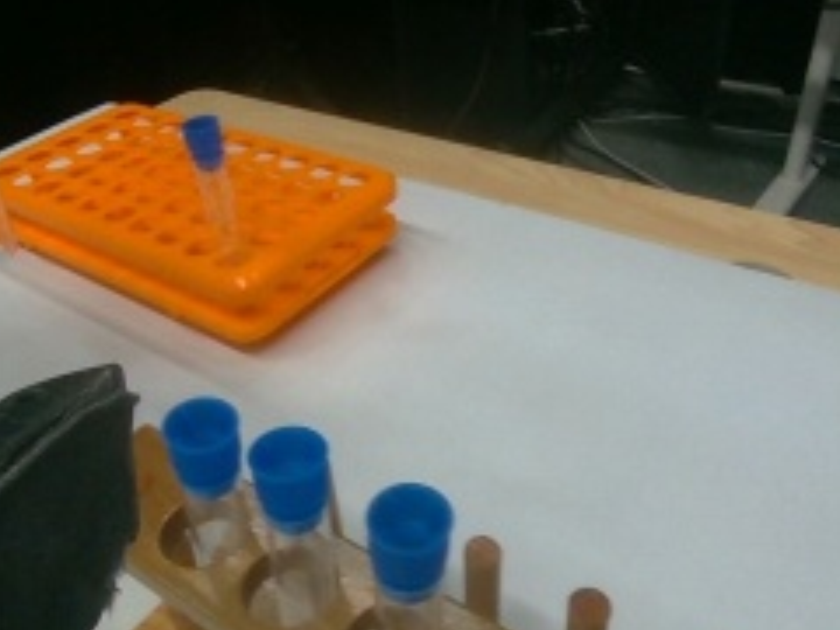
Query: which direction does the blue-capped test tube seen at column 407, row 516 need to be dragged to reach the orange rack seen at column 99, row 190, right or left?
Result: left
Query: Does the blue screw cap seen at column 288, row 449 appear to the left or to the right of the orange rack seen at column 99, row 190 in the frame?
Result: right
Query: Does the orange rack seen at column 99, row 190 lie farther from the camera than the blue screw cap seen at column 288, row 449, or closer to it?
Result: farther
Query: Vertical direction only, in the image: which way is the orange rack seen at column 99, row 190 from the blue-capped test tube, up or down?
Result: up
